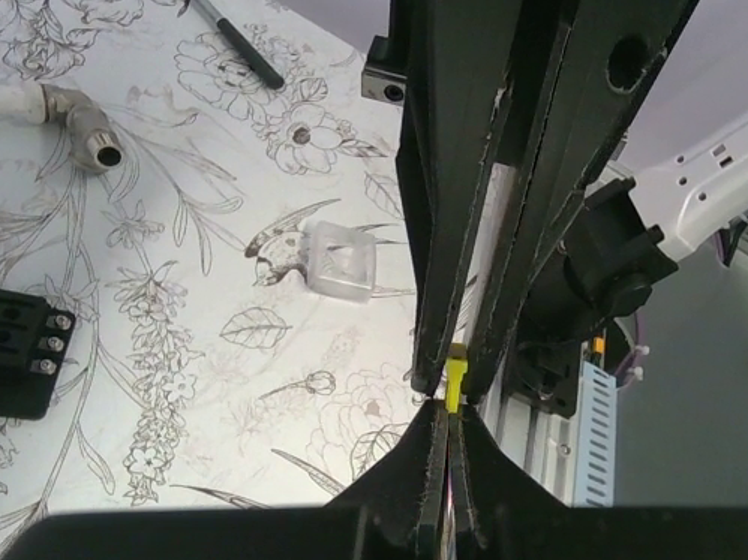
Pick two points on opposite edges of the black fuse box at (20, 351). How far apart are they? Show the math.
Actual size ~ 7.1 cm
Edge pixels: (14, 418), (26, 294)
Size in the image = sqrt((26 - 14)**2 + (418 - 294)**2) = 125 px
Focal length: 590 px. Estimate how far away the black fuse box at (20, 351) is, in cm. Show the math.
Depth = focal length * actual size / size in the image = 590 * 7.1 / 125 = 33.5 cm
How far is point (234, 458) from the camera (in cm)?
36.7
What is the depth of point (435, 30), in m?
0.11
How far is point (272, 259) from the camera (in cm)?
45.2
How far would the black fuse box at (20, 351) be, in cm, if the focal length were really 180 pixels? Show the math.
Depth = focal length * actual size / size in the image = 180 * 7.1 / 125 = 10.2 cm
